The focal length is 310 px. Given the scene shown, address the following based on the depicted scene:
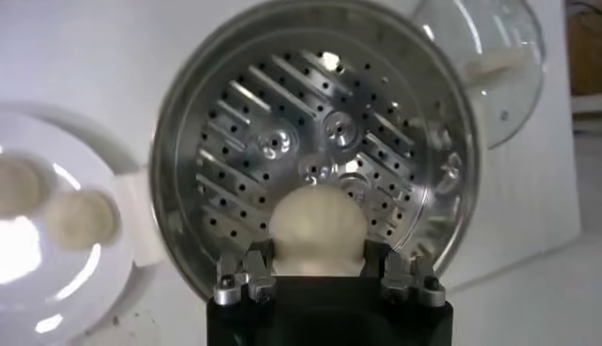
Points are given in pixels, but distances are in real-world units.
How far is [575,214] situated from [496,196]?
0.202 metres

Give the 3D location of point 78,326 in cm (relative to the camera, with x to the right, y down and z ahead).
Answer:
(-30.6, 20.6, 41.3)

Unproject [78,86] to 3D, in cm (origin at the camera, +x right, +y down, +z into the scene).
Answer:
(-29.1, -11.2, 39.3)

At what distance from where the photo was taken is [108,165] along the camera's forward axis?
0.397 metres

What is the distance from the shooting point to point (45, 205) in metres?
0.396

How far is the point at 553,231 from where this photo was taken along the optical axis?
60.4cm

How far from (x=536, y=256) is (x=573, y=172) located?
7.01 inches

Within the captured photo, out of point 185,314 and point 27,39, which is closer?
point 27,39

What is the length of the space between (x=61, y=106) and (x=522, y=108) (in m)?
0.719

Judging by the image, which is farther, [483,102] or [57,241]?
[483,102]

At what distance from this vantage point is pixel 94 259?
41.6 centimetres

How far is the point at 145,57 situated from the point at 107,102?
76 millimetres

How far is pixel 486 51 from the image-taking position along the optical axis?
0.516 m

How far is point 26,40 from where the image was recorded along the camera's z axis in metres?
0.375

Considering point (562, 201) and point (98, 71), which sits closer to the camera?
point (98, 71)

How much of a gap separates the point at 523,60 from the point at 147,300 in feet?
2.385

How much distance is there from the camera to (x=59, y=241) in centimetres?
40.0

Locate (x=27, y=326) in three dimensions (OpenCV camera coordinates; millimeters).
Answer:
(-362, 199, 401)

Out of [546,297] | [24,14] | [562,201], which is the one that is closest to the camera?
[24,14]

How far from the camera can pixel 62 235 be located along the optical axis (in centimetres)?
40.0

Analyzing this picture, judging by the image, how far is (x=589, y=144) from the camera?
117.5 cm

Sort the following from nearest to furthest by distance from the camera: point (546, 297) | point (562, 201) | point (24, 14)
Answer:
1. point (24, 14)
2. point (546, 297)
3. point (562, 201)

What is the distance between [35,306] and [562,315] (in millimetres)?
750
